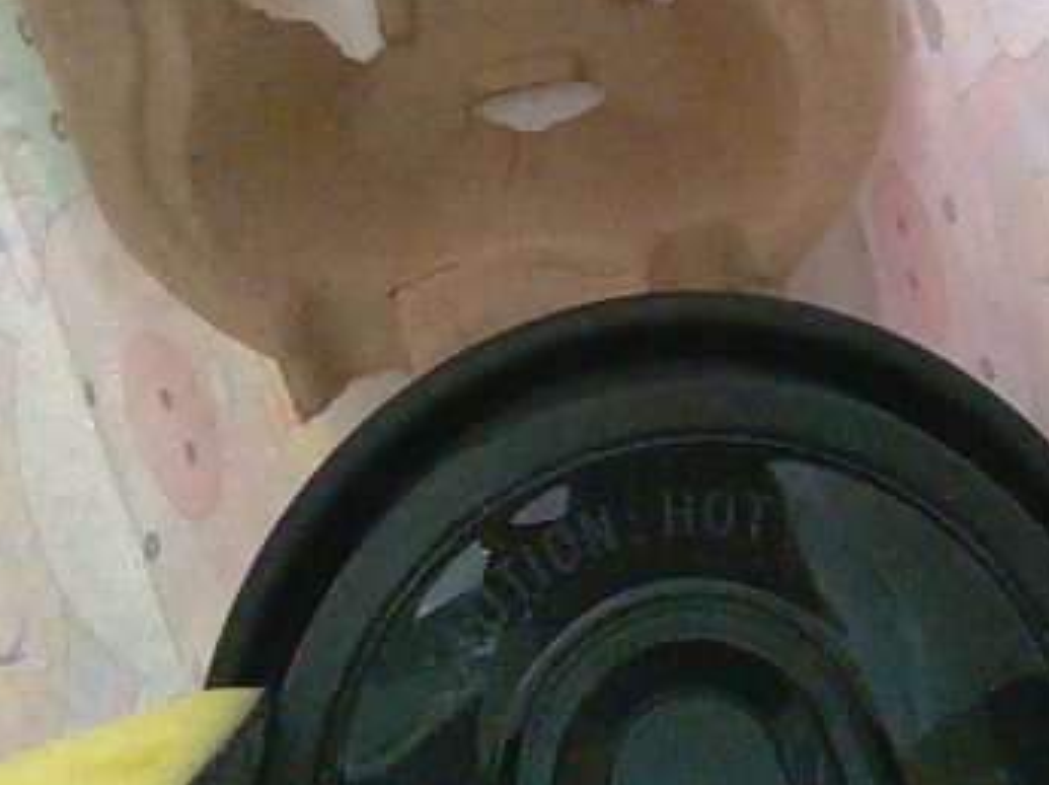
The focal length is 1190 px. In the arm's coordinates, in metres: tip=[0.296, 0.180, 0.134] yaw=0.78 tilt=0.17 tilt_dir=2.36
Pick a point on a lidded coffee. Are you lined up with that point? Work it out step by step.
Lidded coffee: pixel (694, 613)
Spot straight below the gripper: (708, 743)
Gap right in the image ≈ 0.000 m
Gap up in the image ≈ 0.014 m
Image right, in the arm's axes = (cos(yaw), sin(yaw)) = (cos(0.78), sin(0.78)) = (0.711, 0.703)
Image up, in the arm's axes = (-sin(yaw), cos(yaw)) = (-0.703, 0.711)
Move = gap right · image right + gap up · image up = 0.000 · (0.711, 0.703) + 0.014 · (-0.703, 0.711) = (-0.010, 0.010) m
Target = tip + move = (0.296, 0.180) + (-0.010, 0.010) = (0.286, 0.190) m
Length of the move = √((-0.010)² + 0.010²) = 0.014 m
Lined up (within 0.02 m)? 0.014 < 0.02, so yes
